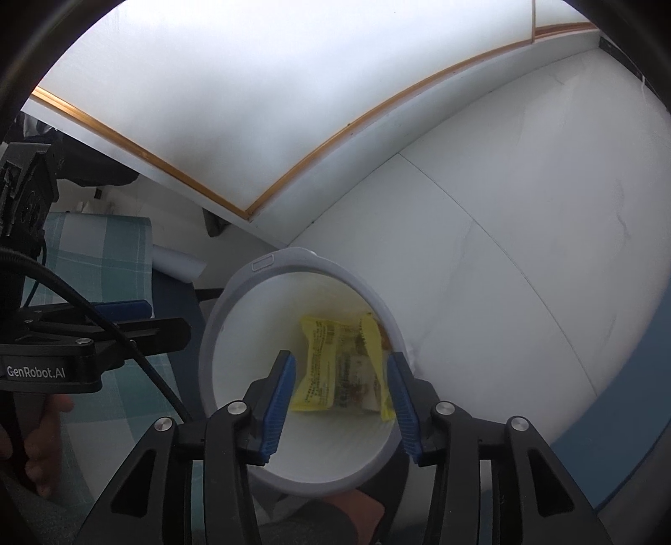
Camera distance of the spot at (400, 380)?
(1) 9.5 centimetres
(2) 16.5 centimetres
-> 1
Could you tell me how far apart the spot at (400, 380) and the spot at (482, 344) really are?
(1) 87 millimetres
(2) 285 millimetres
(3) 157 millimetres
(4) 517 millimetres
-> 2
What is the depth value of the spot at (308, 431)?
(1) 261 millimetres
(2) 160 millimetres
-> 1
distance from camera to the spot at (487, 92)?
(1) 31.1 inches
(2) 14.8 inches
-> 2
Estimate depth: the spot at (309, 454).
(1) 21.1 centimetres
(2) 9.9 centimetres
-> 1
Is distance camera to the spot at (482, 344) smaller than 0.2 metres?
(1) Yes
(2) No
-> 2
